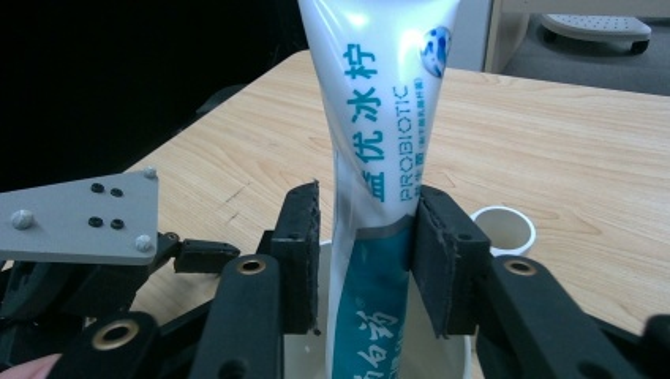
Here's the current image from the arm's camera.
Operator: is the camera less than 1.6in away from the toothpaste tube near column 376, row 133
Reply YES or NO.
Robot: NO.
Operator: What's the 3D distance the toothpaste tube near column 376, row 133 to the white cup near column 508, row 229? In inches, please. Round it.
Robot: 3
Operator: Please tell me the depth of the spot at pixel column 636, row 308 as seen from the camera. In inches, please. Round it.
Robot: 7
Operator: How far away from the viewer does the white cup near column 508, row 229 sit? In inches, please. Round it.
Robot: 5
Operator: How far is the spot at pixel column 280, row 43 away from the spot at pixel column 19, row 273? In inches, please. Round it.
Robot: 55
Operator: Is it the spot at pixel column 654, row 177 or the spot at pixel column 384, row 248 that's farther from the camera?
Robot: spot at pixel column 654, row 177
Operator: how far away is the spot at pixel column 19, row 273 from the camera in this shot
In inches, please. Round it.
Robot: 5
